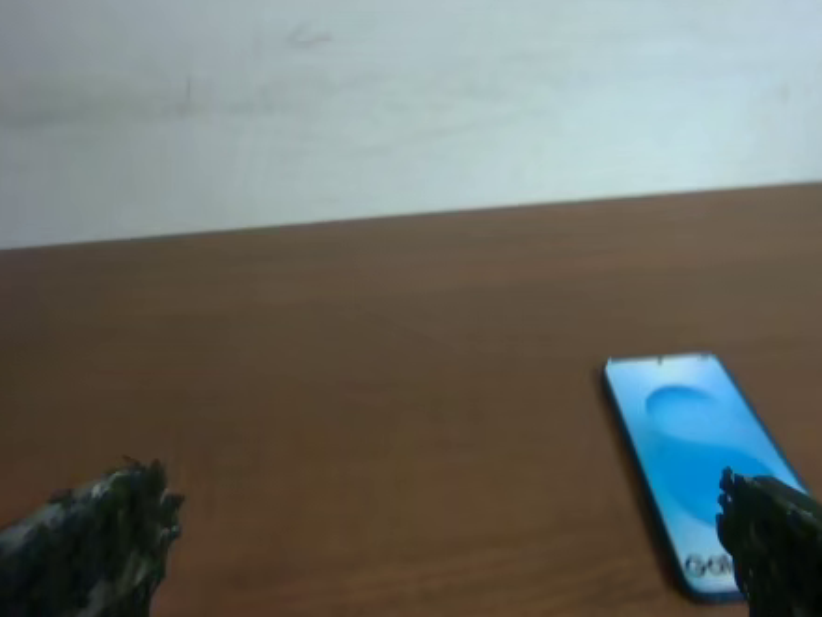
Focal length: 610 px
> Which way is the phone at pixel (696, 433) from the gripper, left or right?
right
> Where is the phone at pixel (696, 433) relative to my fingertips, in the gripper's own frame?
right: 13.1cm / down: 14.7cm / forward: 19.4cm
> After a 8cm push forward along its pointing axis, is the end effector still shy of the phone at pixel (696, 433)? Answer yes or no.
yes
